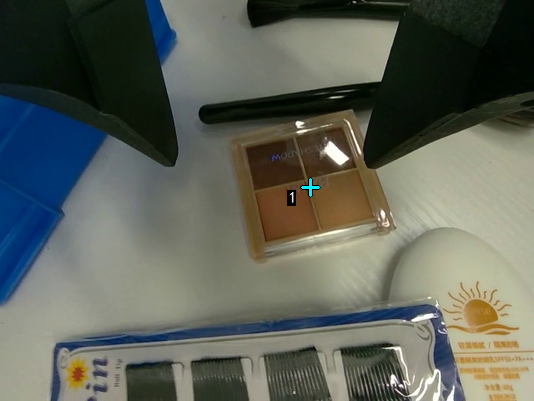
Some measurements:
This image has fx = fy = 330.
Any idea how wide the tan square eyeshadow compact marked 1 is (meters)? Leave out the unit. 0.068
